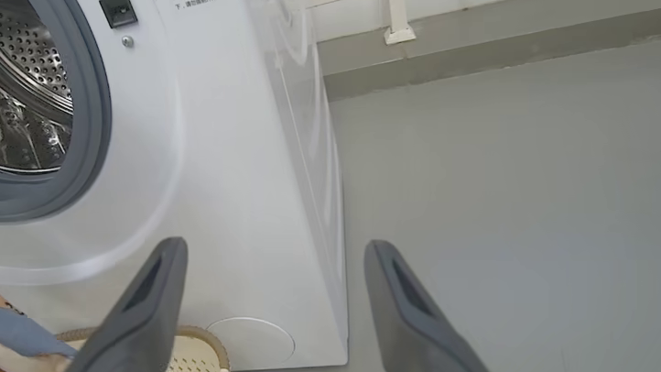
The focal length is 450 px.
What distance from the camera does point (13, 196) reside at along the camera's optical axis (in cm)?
41.4

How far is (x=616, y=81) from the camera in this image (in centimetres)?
90.8

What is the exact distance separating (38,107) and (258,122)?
18.62 inches

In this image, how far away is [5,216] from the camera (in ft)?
1.369

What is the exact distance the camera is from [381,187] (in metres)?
0.796

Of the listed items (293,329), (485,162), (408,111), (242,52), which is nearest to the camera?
(242,52)

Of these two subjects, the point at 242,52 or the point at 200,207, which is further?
the point at 200,207

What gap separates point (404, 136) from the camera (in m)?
0.906

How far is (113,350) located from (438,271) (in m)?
0.608

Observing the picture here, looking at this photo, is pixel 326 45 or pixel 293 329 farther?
pixel 326 45

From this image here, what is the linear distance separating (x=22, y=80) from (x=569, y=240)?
81.9 cm

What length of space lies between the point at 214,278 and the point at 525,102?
28.51 inches

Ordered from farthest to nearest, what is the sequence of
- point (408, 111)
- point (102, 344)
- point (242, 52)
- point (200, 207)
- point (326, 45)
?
point (326, 45) > point (408, 111) > point (200, 207) > point (242, 52) > point (102, 344)

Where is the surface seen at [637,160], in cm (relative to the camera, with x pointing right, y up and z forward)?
(45.5, 3.8, 73.1)

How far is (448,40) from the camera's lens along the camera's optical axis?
3.403 ft

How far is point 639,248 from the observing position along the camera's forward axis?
60.9cm

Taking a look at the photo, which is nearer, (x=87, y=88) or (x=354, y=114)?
(x=87, y=88)

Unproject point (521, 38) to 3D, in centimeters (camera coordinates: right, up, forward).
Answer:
(39.3, 30.8, 98.8)

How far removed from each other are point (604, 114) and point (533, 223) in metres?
0.302

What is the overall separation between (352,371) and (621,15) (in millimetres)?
897

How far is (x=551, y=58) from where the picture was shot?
1019mm

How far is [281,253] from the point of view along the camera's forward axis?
1.389ft

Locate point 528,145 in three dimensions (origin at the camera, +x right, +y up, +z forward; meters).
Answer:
(0.331, 0.069, 0.810)
